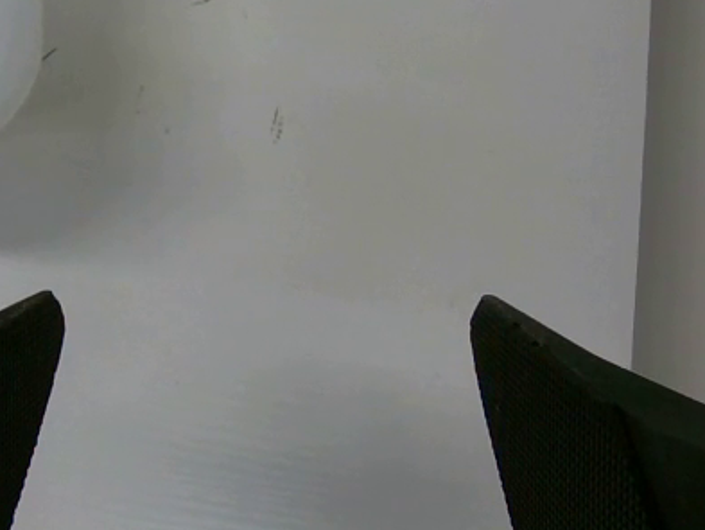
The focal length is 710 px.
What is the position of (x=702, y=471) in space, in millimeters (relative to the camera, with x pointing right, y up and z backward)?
(32, -19, -70)

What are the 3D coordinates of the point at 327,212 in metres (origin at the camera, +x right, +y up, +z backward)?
(-0.013, 0.027, -0.365)

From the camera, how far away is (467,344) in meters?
0.386

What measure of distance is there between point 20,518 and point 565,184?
1.092 ft

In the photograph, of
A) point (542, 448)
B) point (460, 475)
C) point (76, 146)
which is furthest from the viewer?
point (460, 475)

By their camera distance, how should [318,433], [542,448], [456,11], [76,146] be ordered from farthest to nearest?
[456,11] > [318,433] > [76,146] > [542,448]

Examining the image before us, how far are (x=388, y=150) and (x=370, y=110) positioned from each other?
0.023 meters

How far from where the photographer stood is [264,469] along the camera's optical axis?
341mm

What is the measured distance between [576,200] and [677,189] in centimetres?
6.9

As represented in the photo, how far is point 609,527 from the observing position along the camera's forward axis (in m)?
0.089

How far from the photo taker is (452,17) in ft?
1.324

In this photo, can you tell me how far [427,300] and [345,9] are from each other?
0.164m

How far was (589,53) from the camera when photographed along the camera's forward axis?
0.435 m

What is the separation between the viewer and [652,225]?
439 mm

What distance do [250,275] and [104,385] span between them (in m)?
0.085

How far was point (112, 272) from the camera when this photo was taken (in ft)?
1.062

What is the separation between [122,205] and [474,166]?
0.633 feet

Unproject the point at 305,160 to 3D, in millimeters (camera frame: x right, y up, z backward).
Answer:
(-24, 54, -363)

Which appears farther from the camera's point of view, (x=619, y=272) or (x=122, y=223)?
(x=619, y=272)

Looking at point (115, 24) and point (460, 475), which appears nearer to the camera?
point (115, 24)

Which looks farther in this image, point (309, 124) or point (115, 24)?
point (309, 124)

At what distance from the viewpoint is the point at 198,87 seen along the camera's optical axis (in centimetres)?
34.6

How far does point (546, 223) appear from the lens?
0.412m
